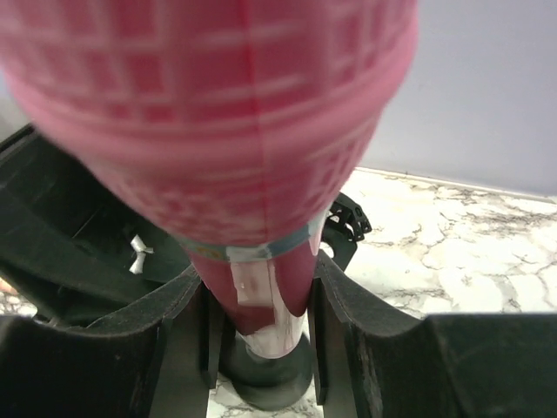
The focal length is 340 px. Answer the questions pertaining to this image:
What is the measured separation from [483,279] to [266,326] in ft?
1.504

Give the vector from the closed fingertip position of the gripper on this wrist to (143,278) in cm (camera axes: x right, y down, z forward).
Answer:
(-6.3, 1.4, 2.2)

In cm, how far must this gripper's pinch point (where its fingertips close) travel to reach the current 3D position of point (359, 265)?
37.4

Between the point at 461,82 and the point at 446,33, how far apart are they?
0.229ft

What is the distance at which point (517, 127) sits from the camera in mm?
455

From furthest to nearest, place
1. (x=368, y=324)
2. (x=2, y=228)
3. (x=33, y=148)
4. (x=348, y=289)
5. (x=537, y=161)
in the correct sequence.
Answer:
(x=537, y=161) → (x=33, y=148) → (x=2, y=228) → (x=348, y=289) → (x=368, y=324)

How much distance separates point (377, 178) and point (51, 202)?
0.501 metres

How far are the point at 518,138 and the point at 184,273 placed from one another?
0.523 metres

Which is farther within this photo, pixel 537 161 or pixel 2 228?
pixel 537 161

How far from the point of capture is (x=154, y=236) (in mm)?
216

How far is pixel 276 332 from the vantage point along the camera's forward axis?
0.118m

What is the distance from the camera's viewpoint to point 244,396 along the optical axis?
0.412 m

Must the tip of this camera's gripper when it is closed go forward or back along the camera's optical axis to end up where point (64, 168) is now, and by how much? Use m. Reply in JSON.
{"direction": "forward", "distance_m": 0.021}

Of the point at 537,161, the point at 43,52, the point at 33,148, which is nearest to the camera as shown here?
the point at 43,52

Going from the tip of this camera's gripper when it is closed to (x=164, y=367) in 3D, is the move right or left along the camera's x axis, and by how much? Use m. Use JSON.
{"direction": "left", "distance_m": 0.017}

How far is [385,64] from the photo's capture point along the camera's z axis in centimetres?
5.0

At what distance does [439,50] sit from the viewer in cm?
40.3

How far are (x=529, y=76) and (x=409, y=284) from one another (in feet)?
0.966

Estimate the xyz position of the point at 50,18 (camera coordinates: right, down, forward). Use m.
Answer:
(-0.026, -0.021, 0.038)

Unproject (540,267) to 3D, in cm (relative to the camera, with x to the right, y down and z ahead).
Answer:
(36.1, 7.9, 46.8)

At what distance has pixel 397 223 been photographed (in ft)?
1.738

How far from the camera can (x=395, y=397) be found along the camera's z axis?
4.7 centimetres

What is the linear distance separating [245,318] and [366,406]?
0.177 ft

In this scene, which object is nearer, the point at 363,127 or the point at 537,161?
the point at 363,127

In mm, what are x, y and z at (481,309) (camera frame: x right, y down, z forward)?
(265, 130, 447)

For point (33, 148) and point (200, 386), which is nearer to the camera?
point (200, 386)

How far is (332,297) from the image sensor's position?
0.290 feet
